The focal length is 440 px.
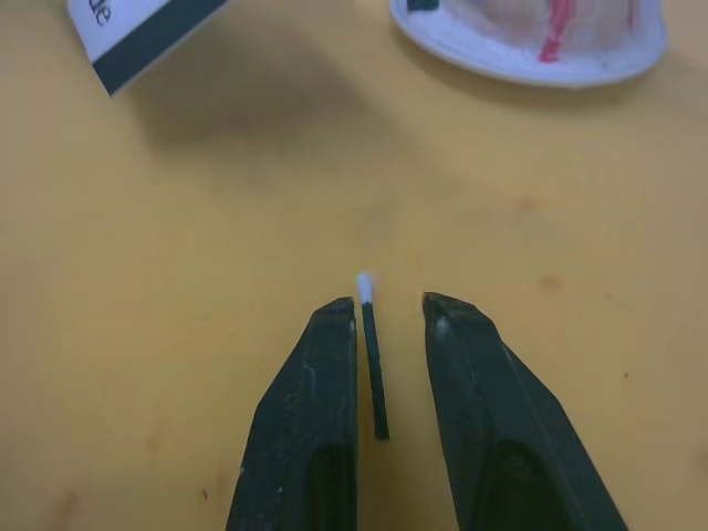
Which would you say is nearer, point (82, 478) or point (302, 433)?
point (302, 433)

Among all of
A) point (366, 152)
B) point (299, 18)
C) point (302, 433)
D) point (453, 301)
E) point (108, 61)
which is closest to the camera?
point (302, 433)

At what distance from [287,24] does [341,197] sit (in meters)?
0.11

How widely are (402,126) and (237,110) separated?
6.3cm

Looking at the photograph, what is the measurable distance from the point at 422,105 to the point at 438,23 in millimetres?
40

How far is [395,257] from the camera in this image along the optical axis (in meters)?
0.13

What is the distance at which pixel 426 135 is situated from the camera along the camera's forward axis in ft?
0.53

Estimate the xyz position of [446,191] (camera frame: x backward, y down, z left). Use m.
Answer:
(-0.145, -0.025, -0.032)

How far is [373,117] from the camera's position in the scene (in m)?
0.17

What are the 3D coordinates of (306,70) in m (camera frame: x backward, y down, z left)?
(-0.181, -0.082, 0.019)

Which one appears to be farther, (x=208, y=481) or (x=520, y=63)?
(x=520, y=63)

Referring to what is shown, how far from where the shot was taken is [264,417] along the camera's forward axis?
6.5 cm

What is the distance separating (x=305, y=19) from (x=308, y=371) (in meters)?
0.19

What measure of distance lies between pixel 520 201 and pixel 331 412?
0.11 m

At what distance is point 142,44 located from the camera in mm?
124

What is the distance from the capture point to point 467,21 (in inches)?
6.94

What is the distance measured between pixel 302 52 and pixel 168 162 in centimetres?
8.1

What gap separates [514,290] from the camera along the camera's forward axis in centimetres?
12.4

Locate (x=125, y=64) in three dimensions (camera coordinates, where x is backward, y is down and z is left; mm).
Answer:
(-126, -59, 66)

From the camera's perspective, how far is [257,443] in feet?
0.20

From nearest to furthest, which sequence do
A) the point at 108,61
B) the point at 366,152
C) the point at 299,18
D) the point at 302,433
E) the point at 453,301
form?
the point at 302,433 < the point at 453,301 < the point at 108,61 < the point at 366,152 < the point at 299,18

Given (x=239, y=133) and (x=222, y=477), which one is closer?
(x=222, y=477)

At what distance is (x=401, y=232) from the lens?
0.14 meters
